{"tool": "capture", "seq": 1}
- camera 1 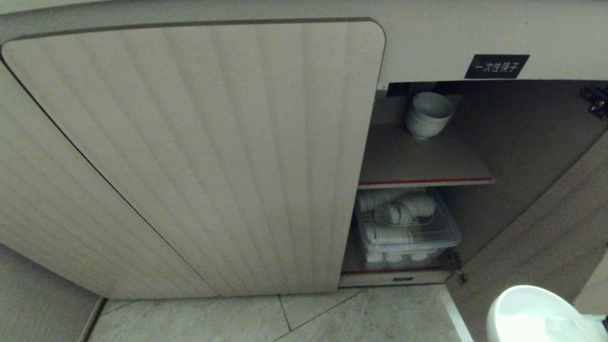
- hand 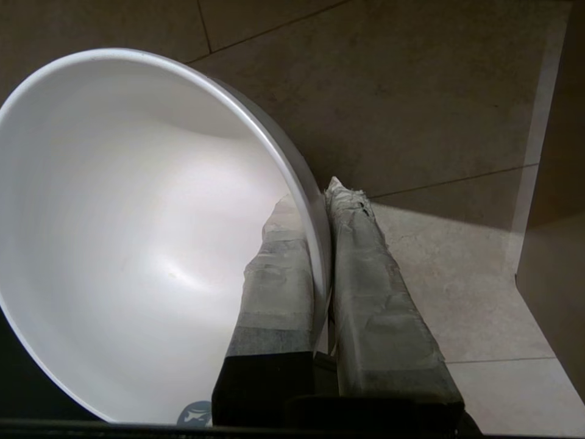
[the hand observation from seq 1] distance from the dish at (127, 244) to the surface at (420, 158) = 0.59 meters
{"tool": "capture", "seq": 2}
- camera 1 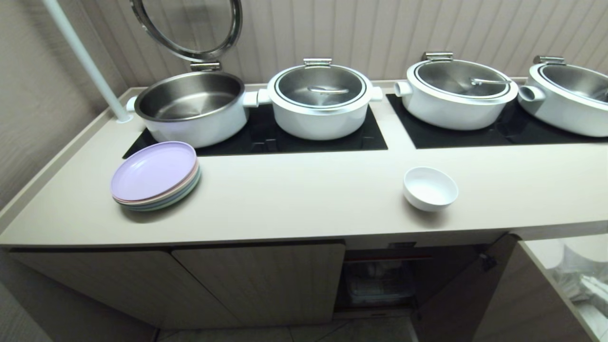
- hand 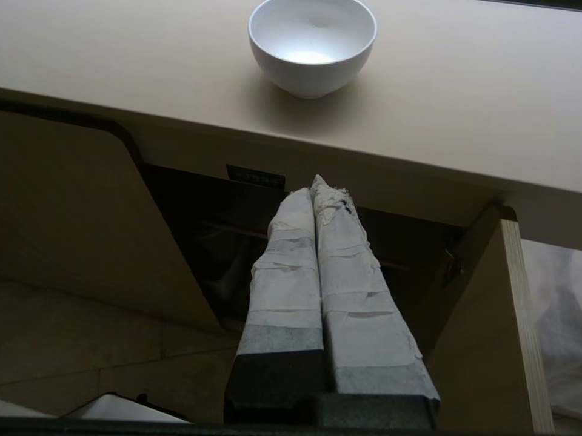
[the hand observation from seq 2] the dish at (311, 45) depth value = 0.40 meters
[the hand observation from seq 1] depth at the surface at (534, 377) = 0.68 meters
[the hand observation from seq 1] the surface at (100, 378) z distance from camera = 0.14 meters
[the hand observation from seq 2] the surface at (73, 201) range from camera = 0.58 meters
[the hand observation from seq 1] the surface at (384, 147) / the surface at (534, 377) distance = 0.47 meters
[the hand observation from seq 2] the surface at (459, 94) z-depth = 0.39 meters
